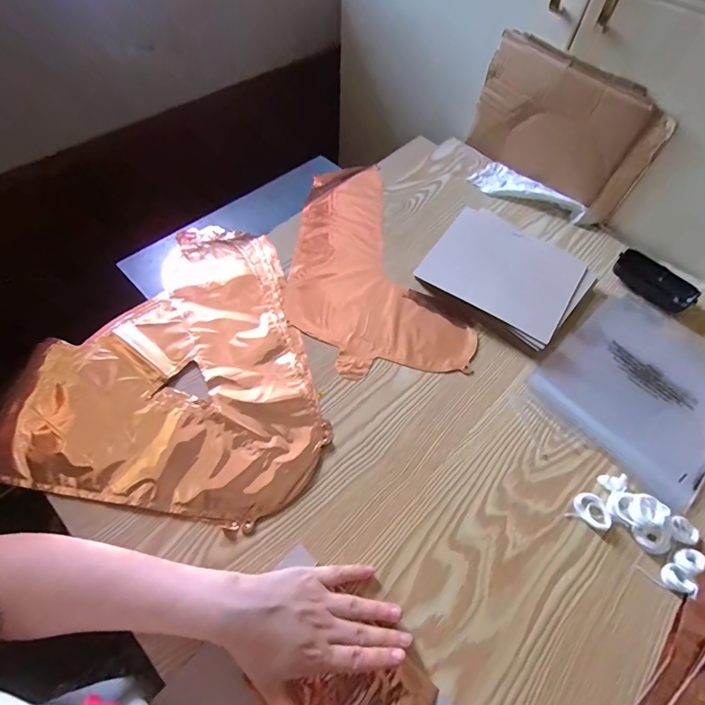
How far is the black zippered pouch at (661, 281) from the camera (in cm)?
58.3
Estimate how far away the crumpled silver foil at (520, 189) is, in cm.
67.6
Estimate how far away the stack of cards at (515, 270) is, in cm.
56.7
